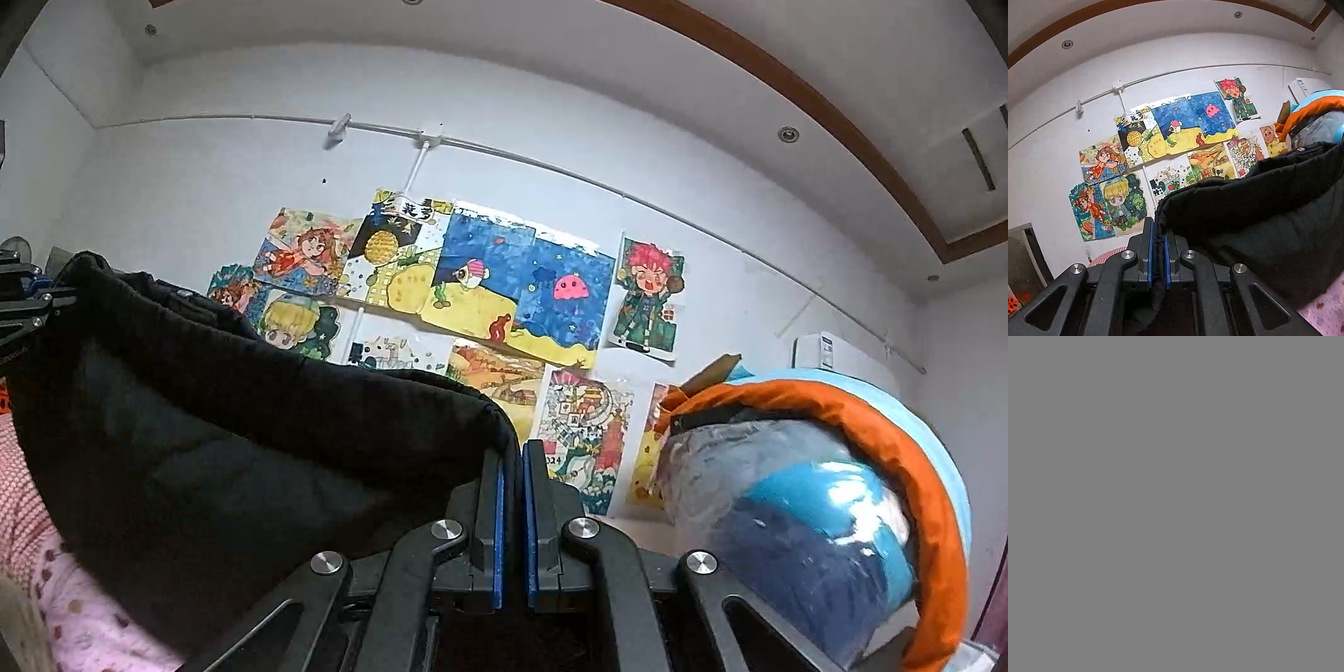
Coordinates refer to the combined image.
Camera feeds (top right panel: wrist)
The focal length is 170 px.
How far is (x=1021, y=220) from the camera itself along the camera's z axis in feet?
2.818

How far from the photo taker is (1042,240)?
2.823 feet

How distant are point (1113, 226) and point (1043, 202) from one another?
1.936 feet

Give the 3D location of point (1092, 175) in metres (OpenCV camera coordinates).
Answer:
(-0.520, 0.039, 0.947)

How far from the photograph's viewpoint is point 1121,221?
925mm

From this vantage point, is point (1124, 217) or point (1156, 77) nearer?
point (1124, 217)

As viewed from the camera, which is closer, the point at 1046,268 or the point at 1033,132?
the point at 1046,268

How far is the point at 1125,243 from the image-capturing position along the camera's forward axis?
91.2 centimetres

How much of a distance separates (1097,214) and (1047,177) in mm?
486

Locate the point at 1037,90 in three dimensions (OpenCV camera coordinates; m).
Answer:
(-1.256, -0.779, 1.014)

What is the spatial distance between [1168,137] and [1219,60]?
2.722 ft

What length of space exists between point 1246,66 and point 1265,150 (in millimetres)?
757

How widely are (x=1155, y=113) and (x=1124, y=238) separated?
2.657 ft

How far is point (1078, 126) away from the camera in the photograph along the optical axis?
38.74 inches

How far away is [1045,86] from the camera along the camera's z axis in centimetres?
102.1

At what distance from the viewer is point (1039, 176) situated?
3.017 ft

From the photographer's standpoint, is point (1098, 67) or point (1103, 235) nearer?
point (1103, 235)

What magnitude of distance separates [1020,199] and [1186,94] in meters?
1.531

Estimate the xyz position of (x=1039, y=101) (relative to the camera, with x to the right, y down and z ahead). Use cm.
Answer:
(-116.5, -62.6, 99.8)

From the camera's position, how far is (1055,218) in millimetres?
894

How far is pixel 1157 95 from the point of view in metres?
1.048
